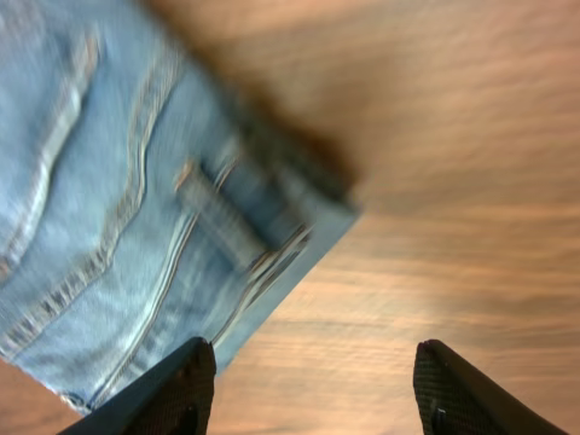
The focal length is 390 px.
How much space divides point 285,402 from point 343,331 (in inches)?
2.91

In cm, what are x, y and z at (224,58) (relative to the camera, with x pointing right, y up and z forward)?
(-3.2, 7.9, 19.6)

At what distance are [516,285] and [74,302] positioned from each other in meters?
0.274

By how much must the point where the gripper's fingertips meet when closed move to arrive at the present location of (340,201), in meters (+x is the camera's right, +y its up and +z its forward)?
(0.022, 0.043, 0.117)

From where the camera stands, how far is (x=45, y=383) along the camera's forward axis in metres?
0.298

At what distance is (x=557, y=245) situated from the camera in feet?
0.657

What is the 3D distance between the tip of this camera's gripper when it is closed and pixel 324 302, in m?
0.144

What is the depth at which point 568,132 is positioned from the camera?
18.0 centimetres

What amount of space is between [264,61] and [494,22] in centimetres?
10.8

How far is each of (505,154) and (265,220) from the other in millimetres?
128

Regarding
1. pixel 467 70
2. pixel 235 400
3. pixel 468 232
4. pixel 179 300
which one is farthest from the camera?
pixel 235 400

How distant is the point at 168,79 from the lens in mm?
204

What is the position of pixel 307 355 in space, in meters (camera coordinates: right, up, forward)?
(0.012, -0.090, 0.254)

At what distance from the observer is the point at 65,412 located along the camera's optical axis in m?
0.313

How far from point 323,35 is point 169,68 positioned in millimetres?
79

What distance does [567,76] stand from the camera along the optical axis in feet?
0.563

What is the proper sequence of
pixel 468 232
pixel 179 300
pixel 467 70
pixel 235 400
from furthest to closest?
pixel 235 400, pixel 179 300, pixel 468 232, pixel 467 70

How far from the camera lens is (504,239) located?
20.4 cm

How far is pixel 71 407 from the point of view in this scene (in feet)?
1.014

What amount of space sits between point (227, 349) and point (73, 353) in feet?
0.371

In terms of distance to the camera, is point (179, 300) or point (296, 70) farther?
point (179, 300)

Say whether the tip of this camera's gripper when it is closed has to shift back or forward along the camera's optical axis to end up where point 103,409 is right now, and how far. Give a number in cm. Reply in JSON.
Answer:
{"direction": "back", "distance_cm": 3.3}

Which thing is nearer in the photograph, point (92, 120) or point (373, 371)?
point (92, 120)

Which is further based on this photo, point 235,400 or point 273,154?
point 235,400

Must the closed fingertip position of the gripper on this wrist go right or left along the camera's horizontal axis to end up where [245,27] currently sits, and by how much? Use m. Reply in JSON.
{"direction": "left", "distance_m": 0.026}

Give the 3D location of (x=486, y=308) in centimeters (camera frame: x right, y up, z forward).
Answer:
(11.4, -5.3, 22.0)

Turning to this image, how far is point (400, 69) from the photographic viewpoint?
184 millimetres
